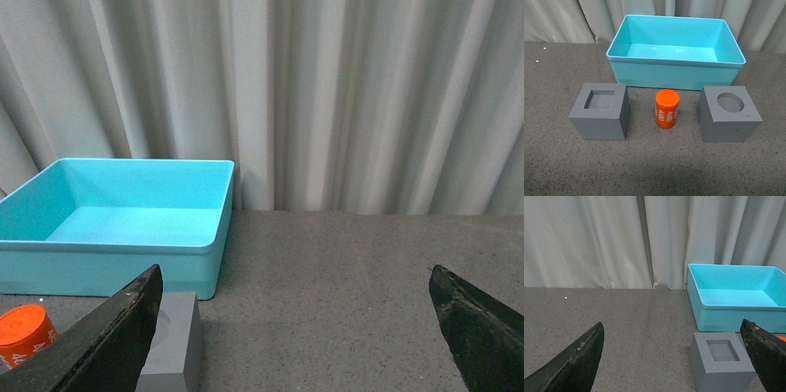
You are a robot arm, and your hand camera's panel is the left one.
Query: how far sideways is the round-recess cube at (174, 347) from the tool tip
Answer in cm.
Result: Left: 9 centimetres
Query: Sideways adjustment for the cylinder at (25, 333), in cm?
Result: Left: 22 centimetres
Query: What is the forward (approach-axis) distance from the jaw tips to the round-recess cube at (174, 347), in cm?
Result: About 11 centimetres
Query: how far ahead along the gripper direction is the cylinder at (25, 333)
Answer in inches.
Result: About 5 inches
